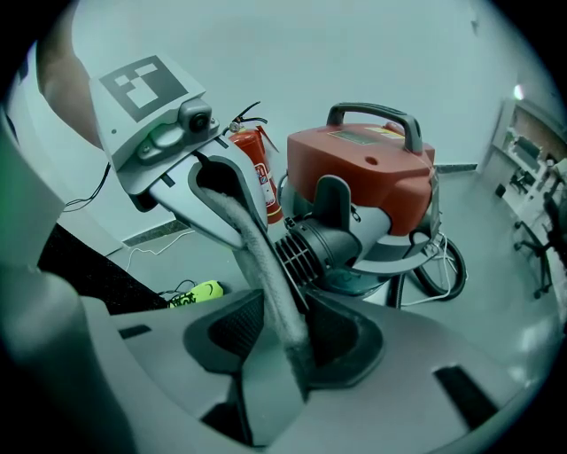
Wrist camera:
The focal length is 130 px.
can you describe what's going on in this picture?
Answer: a fisheye view from a gripper shows a red machine with a dark carry handle on top and a black ribbed part at its front. behind it there's a fire extinguisher near a pale wall, and a device with a black and white square marker sits at the upper left. over on the right you can see an office chair and some shelving or desks.
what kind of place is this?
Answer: an indoor room, like a lab or office
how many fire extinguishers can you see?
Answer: there's just one fire extinguisher.
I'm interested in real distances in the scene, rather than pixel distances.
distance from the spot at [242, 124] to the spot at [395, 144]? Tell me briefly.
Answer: Roughly 43.4 cm.
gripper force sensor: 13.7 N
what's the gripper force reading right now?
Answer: it's 13.7 N
